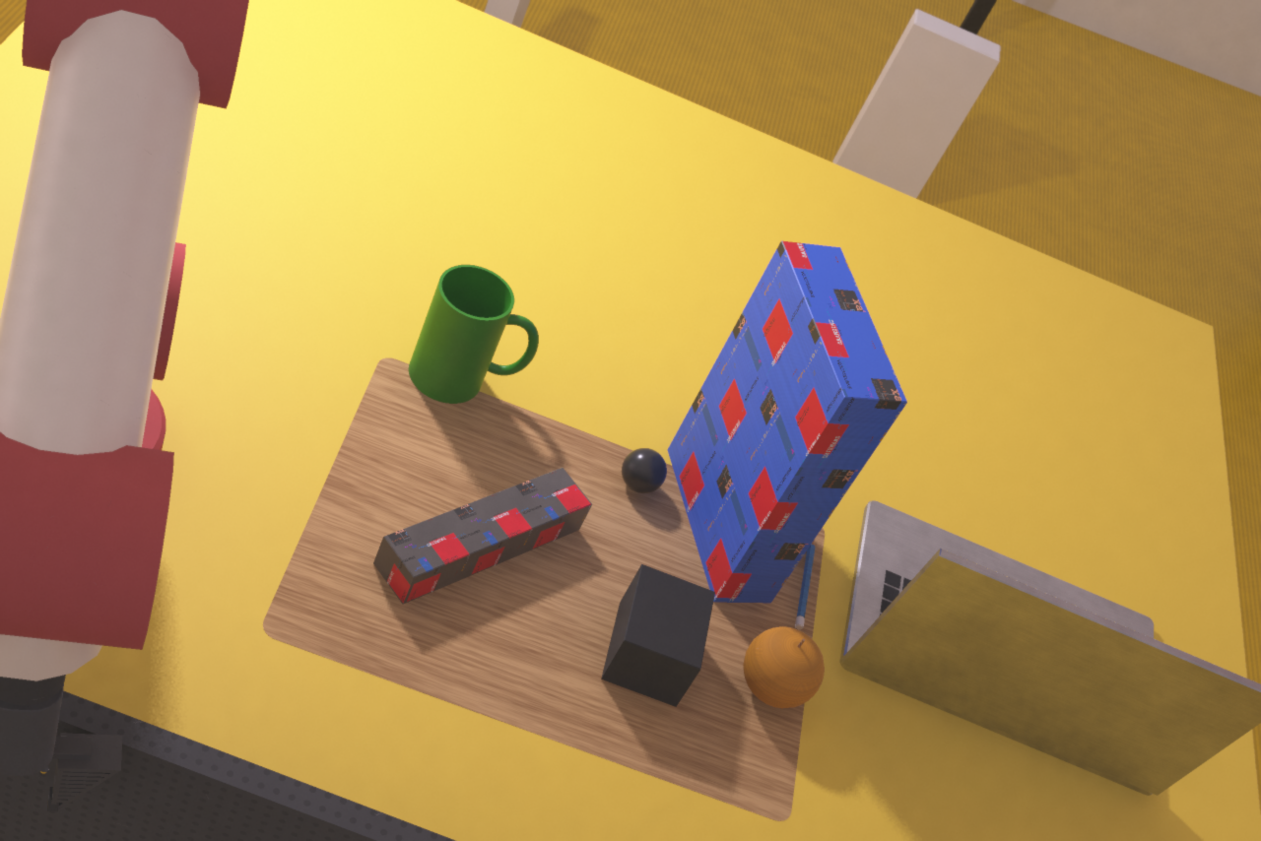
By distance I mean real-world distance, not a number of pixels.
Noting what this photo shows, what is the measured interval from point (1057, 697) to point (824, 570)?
24.9 centimetres

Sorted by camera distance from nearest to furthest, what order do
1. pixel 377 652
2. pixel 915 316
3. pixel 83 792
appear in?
pixel 83 792, pixel 377 652, pixel 915 316

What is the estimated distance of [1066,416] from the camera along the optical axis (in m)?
1.844

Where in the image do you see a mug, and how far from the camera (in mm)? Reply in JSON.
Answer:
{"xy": [466, 339], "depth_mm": 1468}

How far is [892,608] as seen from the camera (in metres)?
1.386

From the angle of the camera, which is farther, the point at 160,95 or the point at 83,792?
the point at 83,792

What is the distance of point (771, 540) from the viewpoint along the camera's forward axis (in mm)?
1418

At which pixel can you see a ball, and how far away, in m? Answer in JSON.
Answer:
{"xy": [643, 470], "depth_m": 1.505}

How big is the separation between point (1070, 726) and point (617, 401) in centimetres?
52.3

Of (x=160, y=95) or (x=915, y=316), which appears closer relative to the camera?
(x=160, y=95)

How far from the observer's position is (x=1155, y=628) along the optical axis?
1.656 m

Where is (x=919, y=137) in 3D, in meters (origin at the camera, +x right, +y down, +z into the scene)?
(0.636, -0.623, 3.583)

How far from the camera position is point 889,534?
1597 millimetres

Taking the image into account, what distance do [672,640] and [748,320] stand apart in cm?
29.5

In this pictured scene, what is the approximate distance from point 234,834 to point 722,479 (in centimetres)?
58.3

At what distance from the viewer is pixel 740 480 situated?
1.440m

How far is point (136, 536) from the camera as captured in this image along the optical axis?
81.6 centimetres

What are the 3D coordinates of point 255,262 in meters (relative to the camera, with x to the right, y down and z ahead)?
(-0.361, -0.152, 1.567)

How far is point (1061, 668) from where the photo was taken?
138.6cm
